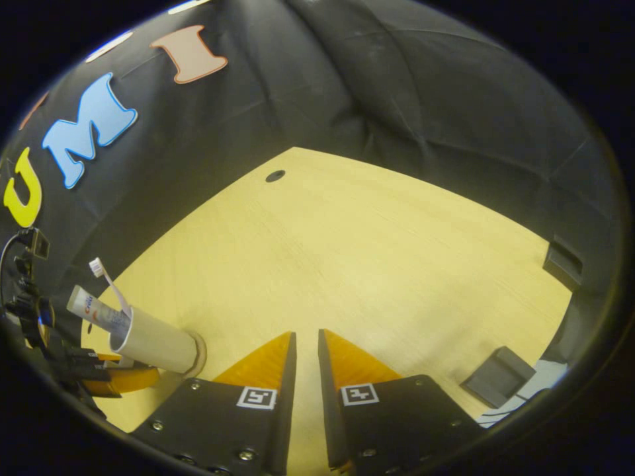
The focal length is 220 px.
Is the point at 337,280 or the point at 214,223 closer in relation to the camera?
the point at 337,280

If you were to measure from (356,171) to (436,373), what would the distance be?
0.391 m

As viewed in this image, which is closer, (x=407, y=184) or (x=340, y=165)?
(x=407, y=184)

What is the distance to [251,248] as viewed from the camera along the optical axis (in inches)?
13.34

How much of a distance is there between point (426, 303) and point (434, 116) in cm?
40.7

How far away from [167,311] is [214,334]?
0.438ft

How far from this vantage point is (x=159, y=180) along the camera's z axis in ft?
1.500

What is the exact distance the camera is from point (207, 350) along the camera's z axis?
21.8 centimetres

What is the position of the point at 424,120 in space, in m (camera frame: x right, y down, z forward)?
(0.236, -0.292, 0.366)

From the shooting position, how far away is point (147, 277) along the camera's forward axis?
389mm

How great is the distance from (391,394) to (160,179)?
0.652 metres

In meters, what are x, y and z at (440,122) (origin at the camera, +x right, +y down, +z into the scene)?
(0.255, -0.272, 0.333)

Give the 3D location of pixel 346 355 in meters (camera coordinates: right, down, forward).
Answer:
(0.018, 0.074, 0.106)

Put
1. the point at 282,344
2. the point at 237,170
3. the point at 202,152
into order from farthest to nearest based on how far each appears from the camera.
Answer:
the point at 237,170
the point at 202,152
the point at 282,344

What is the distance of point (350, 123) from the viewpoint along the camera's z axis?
59.1 cm

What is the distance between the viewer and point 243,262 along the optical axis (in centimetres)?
32.0

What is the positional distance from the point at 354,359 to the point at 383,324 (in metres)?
0.105

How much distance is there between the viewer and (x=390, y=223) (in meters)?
0.285

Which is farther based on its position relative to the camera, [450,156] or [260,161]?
[260,161]

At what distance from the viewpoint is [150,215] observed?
49.4cm

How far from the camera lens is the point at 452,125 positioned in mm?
314

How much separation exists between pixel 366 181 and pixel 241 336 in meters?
0.339

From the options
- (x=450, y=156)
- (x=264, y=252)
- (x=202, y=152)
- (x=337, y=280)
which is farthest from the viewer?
(x=202, y=152)
